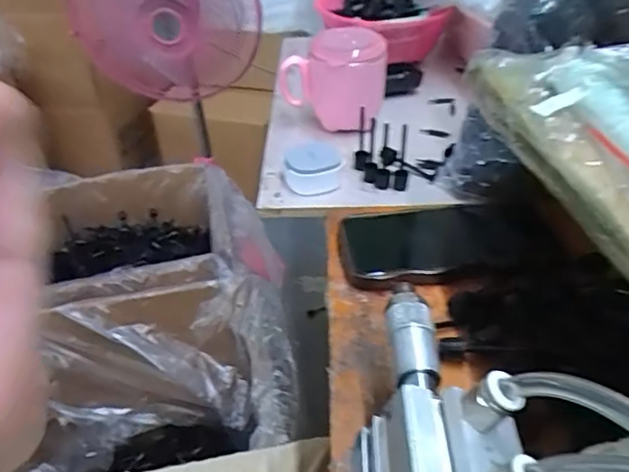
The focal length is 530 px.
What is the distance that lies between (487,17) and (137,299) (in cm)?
59.2

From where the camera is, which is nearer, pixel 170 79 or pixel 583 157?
pixel 583 157

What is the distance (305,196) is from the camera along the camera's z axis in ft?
1.60

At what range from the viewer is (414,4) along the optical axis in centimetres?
67.3

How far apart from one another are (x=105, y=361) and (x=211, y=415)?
0.21 metres

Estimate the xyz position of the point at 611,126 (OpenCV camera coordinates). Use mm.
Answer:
(132, -49, 234)

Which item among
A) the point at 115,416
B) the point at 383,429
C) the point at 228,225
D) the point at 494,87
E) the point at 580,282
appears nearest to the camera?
the point at 383,429

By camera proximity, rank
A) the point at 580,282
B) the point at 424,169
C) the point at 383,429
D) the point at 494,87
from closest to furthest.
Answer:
the point at 383,429 < the point at 494,87 < the point at 580,282 < the point at 424,169

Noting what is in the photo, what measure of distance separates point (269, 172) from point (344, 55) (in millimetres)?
140

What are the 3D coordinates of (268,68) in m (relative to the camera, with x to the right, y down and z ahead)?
(-0.103, -0.372, 1.170)

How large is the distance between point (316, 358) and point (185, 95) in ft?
2.28

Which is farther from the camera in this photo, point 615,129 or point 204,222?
point 204,222

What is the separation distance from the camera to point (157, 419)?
2.741 feet

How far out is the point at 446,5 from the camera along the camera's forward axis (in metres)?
0.65

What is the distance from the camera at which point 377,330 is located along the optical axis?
1.153 ft

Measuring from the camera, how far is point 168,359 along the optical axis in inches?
31.13

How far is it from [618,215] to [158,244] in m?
0.94

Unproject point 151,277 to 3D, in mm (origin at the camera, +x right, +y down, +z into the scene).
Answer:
(-251, 65, 810)

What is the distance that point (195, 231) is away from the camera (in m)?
1.13

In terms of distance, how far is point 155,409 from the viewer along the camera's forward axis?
2.854 ft

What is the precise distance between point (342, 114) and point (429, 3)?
230mm

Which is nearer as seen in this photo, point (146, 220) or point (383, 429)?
point (383, 429)

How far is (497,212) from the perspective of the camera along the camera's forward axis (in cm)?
46.2
